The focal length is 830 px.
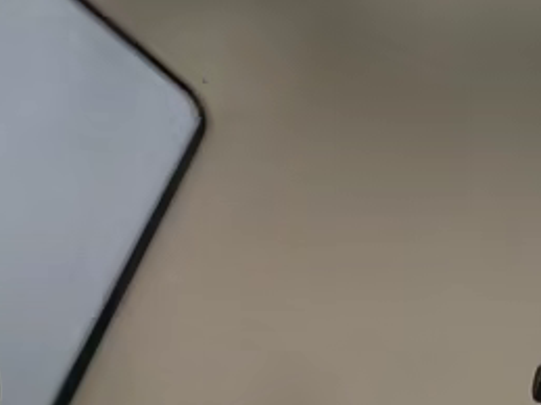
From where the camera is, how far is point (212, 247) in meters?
0.23

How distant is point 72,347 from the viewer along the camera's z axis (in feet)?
0.63

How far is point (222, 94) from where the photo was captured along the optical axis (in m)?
0.27

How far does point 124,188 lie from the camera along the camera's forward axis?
0.741 feet

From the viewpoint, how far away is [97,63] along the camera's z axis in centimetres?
24.2

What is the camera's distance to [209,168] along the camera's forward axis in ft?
0.82

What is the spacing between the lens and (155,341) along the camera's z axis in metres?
0.20

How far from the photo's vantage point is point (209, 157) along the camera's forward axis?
25.4 cm

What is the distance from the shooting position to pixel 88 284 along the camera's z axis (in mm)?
203
